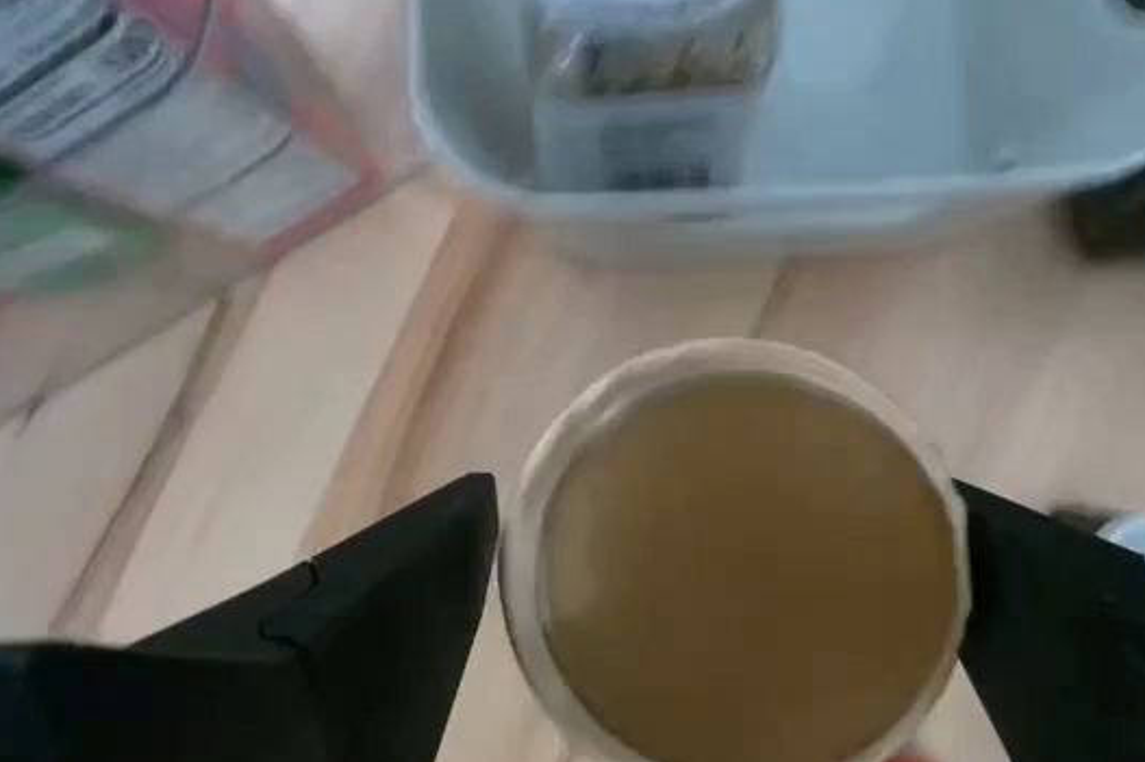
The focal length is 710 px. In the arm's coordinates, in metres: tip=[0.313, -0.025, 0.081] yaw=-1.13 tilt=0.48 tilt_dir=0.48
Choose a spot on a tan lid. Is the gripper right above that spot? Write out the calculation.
Tan lid: pixel (735, 548)
Where the gripper would land: (709, 510)
Error right in the image ≈ 0.001 m
Error up in the image ≈ -0.004 m
Image right, in the arm's axes = (cos(yaw), sin(yaw)) = (cos(-1.13), sin(-1.13)) = (0.427, -0.904)
Image up, in the arm's axes = (-sin(yaw), cos(yaw)) = (0.904, 0.427)
Move = error right × image right + error up × image up = 0.001 × (0.427, -0.904) + (-0.004) × (0.904, 0.427) = (-0.003, -0.003) m
New position = tip + move = (0.313, -0.025) + (-0.003, -0.003) = (0.310, -0.028) m
Distance to move = √((-0.003)² + (-0.003)²) = 0.004 m
Lined up (within 0.02 m)? 0.004 < 0.02, so yes
